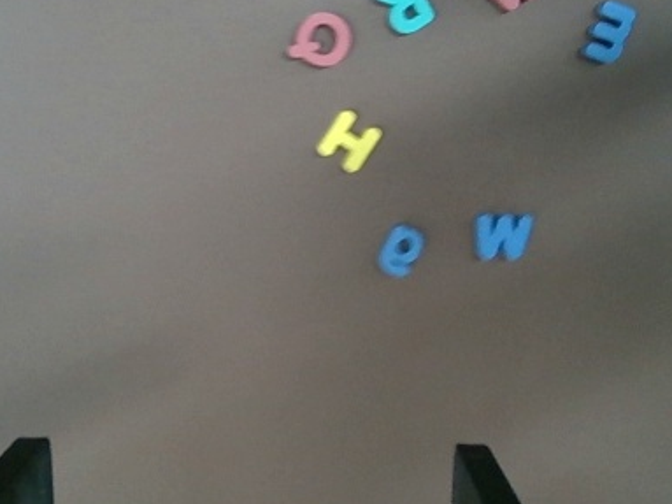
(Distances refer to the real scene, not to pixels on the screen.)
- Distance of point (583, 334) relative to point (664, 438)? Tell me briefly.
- ~12.4 cm
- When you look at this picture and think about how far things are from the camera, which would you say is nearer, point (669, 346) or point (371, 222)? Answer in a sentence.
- Point (371, 222) is closest.
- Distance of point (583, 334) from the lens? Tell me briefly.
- Roughly 51.7 cm from the viewpoint.
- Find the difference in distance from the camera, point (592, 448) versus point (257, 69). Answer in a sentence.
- Point (592, 448) is 13.5 cm farther back.
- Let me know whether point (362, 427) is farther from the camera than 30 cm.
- Yes.
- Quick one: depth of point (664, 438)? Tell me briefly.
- Approximately 56.0 cm.
